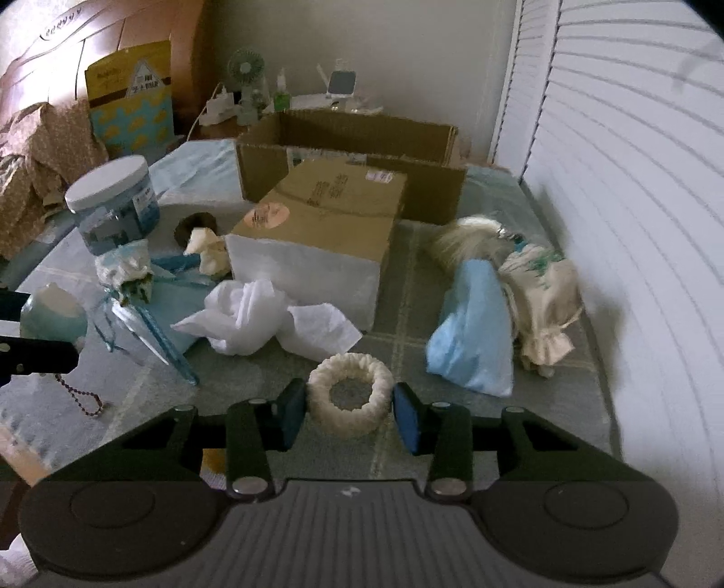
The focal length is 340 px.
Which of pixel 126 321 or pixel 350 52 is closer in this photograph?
pixel 126 321

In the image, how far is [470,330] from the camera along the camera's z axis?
0.584 ft

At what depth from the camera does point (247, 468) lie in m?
0.061

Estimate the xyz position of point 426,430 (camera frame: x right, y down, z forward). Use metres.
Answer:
(0.021, 0.034, 0.090)

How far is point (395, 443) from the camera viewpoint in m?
0.166

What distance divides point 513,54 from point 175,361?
38.46 inches

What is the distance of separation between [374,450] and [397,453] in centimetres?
1.2

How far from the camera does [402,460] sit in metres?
0.159

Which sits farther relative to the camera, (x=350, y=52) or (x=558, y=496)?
(x=350, y=52)

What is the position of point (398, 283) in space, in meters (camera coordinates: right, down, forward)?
(0.034, -0.021, 0.253)

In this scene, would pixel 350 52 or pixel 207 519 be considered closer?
pixel 207 519

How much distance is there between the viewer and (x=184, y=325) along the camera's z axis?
0.534ft

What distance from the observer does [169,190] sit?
1.204 feet

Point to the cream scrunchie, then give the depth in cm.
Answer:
[350,394], 18.3 cm

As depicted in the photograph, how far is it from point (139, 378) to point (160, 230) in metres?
0.185

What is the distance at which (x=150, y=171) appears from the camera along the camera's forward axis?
1.384ft

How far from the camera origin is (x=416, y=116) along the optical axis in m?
0.879

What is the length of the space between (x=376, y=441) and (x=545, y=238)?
11.11 inches
